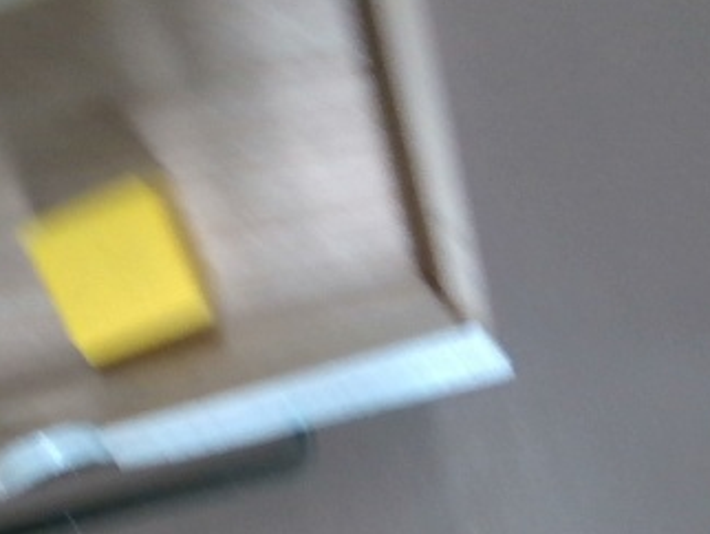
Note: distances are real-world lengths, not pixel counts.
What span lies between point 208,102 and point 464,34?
170 mm

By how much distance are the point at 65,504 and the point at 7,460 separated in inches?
3.06

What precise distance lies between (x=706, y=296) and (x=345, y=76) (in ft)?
0.85

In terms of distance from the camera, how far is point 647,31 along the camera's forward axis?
465 mm

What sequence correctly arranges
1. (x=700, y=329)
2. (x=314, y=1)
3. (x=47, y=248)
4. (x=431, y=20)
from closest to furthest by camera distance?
(x=47, y=248) < (x=314, y=1) < (x=431, y=20) < (x=700, y=329)

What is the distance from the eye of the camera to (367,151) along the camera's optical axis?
1.168 feet

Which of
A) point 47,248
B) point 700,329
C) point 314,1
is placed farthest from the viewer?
point 700,329

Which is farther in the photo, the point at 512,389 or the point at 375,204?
the point at 512,389

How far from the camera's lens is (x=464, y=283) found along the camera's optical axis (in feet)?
1.05

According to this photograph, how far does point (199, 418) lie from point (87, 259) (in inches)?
2.88

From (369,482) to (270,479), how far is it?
5.7 centimetres

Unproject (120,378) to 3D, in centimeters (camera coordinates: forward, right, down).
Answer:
(34.3, -9.6, 4.6)

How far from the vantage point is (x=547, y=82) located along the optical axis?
0.47 metres

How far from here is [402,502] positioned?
49.0cm

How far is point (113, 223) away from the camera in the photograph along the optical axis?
1.036ft

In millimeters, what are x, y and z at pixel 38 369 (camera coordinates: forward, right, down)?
(364, -138, 45)

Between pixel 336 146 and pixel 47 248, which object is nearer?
pixel 47 248

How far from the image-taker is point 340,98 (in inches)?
13.83

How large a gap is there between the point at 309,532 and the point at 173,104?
26.5 cm

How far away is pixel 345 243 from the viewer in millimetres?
363

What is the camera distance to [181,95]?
34.7cm

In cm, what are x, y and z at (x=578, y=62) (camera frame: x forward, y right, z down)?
(46.5, 11.7, -10.7)

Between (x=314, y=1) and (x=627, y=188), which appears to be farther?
(x=627, y=188)
